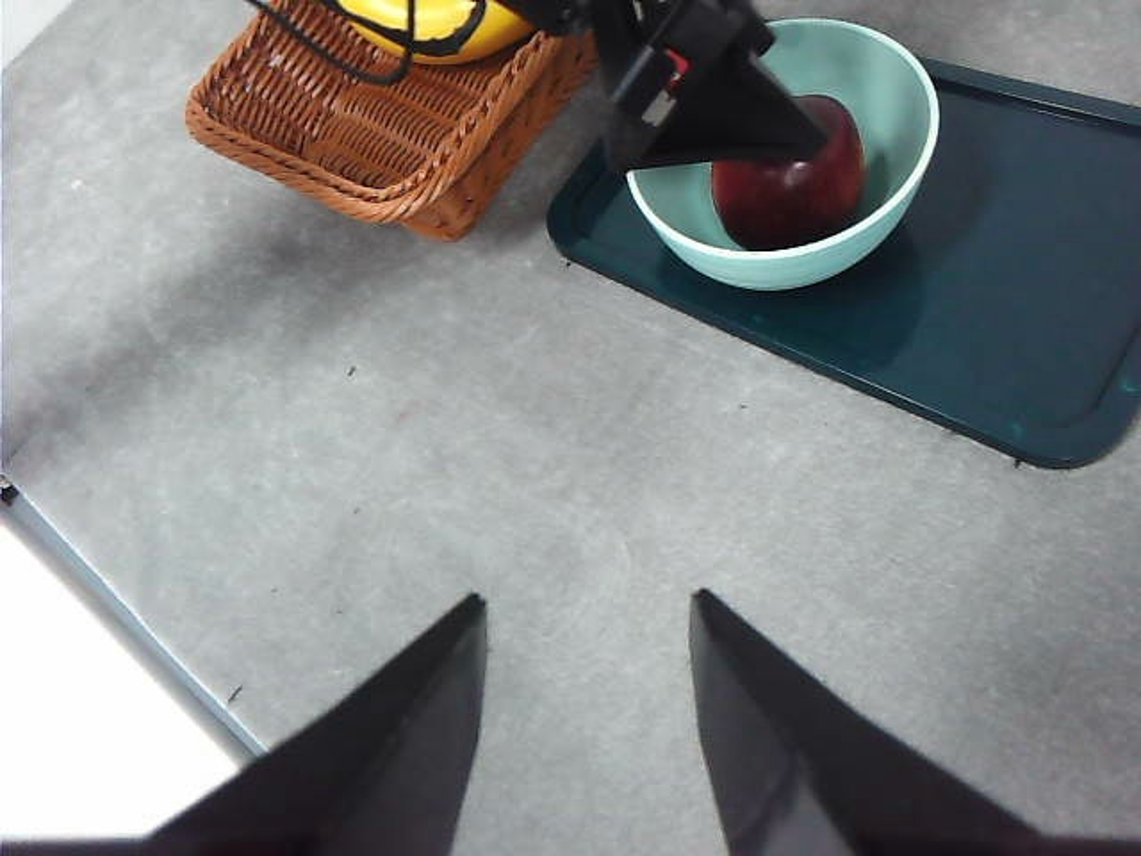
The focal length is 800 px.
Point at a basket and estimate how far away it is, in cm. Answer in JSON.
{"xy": [473, 120], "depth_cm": 36.7}
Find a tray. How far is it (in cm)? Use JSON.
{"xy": [992, 316], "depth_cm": 31.9}
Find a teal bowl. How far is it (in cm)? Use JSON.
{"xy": [845, 61], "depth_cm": 33.4}
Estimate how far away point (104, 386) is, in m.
0.45
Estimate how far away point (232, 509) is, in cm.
38.8
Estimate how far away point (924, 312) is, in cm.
32.8
